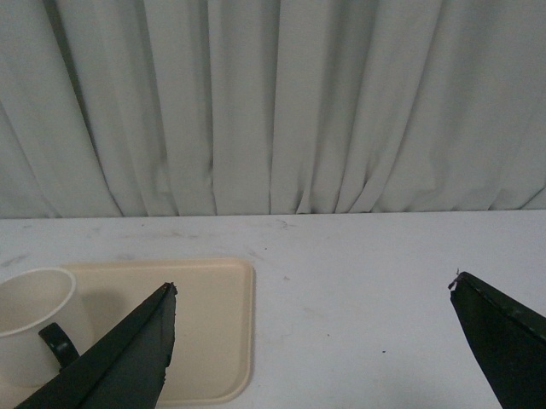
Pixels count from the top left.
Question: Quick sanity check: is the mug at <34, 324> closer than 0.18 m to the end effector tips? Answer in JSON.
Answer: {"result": false}

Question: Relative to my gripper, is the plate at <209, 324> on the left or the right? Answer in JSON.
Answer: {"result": "left"}

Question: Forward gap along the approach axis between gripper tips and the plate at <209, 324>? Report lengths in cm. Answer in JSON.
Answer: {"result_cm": 21.6}

